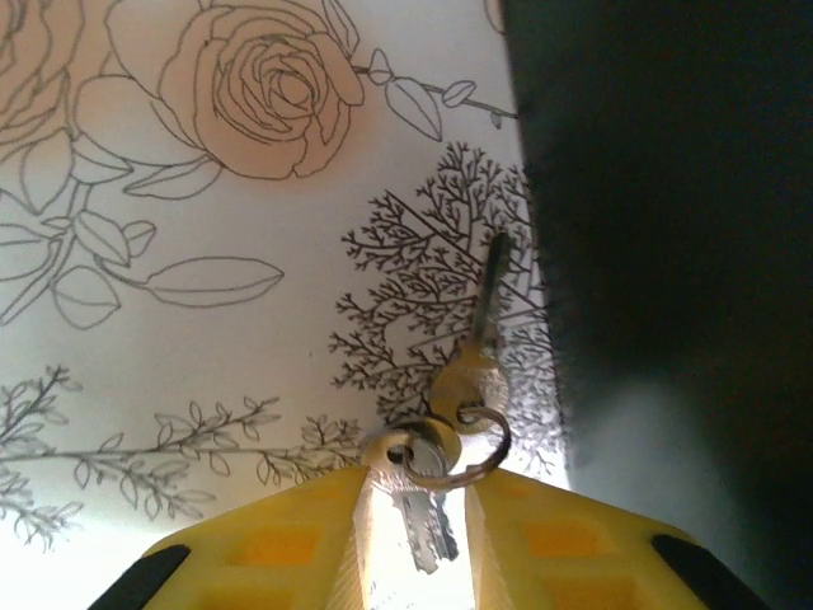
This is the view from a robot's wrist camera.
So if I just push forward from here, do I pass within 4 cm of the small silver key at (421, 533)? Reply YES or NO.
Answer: YES
